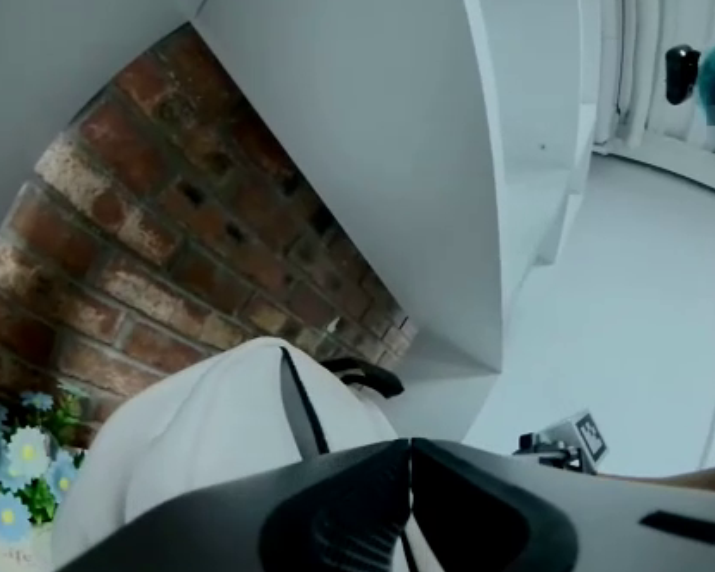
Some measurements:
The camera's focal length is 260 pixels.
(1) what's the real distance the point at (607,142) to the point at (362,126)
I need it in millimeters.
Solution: Around 1476 mm, point to point.
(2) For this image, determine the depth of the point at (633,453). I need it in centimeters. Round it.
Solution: 40 cm, roughly.
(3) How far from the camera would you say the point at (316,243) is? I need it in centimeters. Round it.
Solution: The camera is 44 cm from the point at (316,243).
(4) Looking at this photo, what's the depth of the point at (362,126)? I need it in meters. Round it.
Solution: 0.19 m or so.
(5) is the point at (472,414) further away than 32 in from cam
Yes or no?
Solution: no
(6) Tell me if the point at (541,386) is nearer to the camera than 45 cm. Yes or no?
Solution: no
